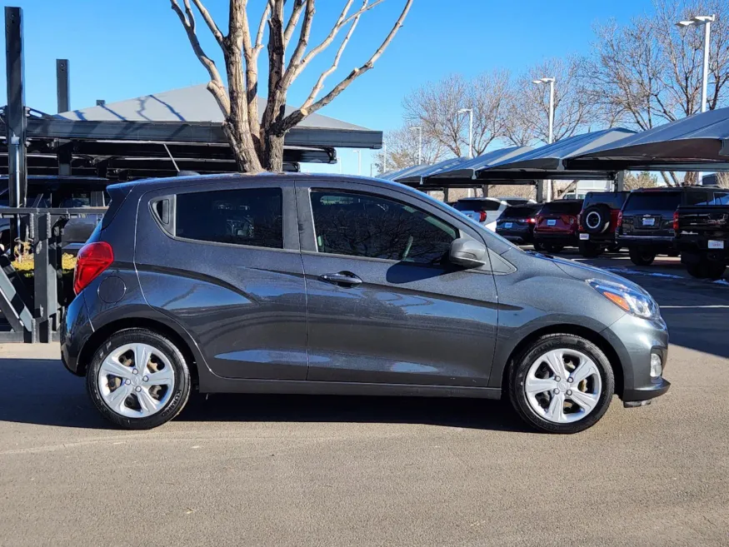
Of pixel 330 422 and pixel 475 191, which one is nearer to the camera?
pixel 330 422

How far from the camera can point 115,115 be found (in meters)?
14.5

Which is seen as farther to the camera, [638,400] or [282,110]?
[282,110]

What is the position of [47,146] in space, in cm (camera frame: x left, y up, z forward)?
(726, 291, 1750)

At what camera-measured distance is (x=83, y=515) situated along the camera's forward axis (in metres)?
3.77

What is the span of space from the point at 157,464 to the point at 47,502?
699 mm

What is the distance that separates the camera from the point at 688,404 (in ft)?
19.2

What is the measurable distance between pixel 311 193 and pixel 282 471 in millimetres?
1823

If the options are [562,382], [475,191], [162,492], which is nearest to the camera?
[162,492]

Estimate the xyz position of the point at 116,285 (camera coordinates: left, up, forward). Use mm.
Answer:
(1612, -76, 4953)

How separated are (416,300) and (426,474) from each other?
1128 mm

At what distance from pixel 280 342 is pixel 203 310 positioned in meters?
0.54

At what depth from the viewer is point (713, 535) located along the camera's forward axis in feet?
11.7

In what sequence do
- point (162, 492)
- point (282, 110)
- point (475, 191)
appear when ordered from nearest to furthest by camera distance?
point (162, 492) → point (282, 110) → point (475, 191)

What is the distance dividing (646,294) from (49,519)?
392 cm

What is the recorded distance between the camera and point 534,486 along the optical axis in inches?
164

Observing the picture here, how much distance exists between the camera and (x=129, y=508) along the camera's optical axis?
12.7 ft

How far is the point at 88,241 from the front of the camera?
16.9 feet

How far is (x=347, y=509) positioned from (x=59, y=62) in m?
19.8

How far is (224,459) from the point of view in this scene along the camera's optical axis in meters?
4.58

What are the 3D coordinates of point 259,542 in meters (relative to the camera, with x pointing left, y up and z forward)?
(0.48, -1.23, 3.48)

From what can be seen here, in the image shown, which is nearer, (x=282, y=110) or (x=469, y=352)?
(x=469, y=352)

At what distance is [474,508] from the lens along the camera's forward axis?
386 cm
